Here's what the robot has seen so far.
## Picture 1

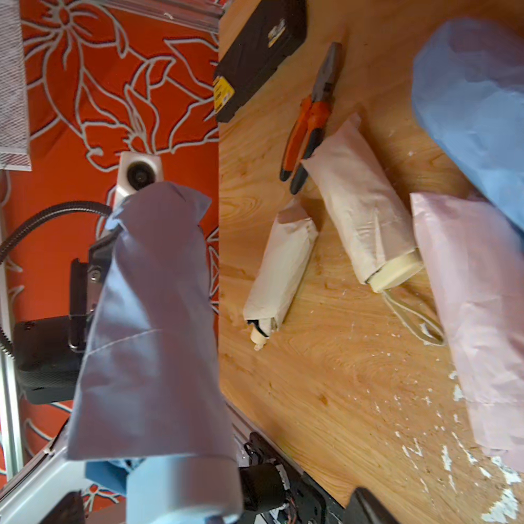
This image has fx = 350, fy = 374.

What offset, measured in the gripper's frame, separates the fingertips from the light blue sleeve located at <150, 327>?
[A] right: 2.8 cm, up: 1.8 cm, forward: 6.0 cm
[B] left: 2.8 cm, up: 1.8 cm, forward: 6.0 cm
[B] left: 2.8 cm, up: 1.8 cm, forward: 6.0 cm
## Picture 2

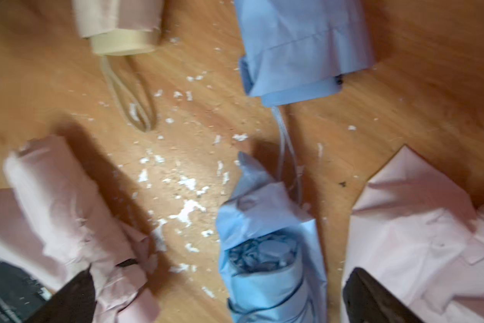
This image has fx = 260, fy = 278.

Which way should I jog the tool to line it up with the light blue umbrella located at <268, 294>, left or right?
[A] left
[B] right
[B] right
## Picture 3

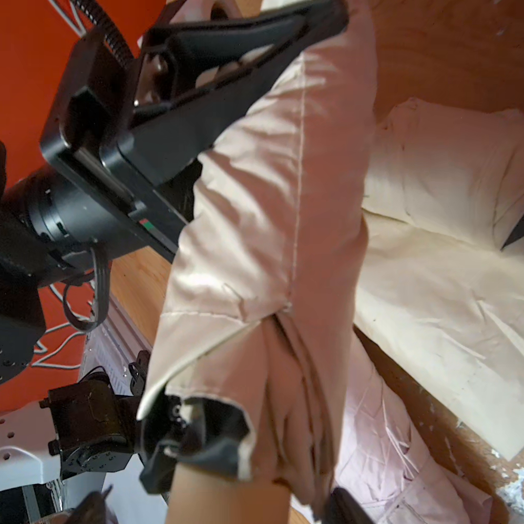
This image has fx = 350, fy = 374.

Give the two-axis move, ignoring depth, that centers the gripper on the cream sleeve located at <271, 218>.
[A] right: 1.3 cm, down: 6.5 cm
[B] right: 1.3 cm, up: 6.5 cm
[B] right: 1.3 cm, up: 6.5 cm
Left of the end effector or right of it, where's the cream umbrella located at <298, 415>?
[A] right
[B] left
[A] right
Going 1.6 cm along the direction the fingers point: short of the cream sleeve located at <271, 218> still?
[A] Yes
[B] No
[A] Yes
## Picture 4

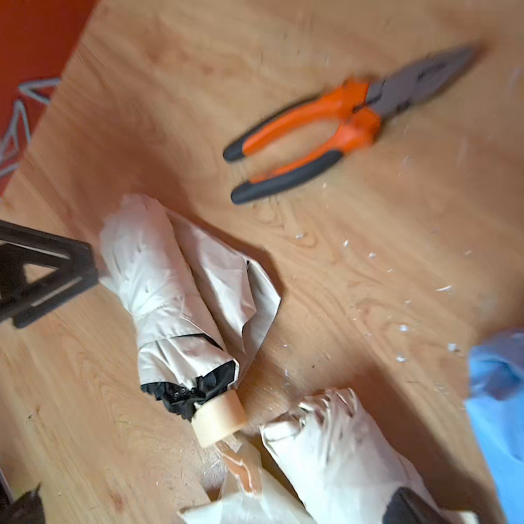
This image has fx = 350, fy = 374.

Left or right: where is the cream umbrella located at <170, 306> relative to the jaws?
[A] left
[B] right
[A] left
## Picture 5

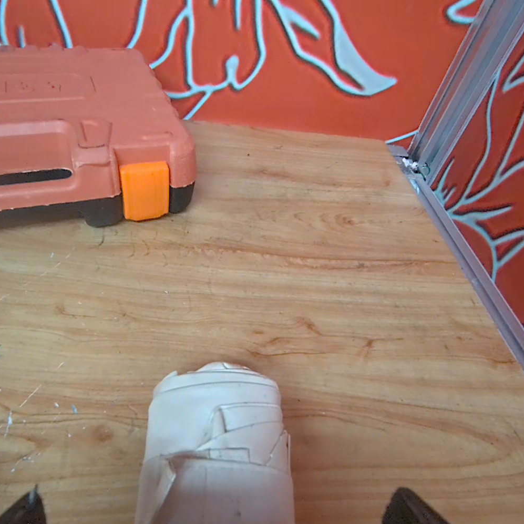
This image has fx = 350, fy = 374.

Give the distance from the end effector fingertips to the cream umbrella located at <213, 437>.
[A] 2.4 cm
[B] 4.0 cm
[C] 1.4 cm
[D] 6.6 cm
[B] 4.0 cm
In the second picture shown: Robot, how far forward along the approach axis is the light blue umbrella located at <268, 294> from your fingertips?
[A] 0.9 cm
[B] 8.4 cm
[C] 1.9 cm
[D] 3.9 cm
[D] 3.9 cm
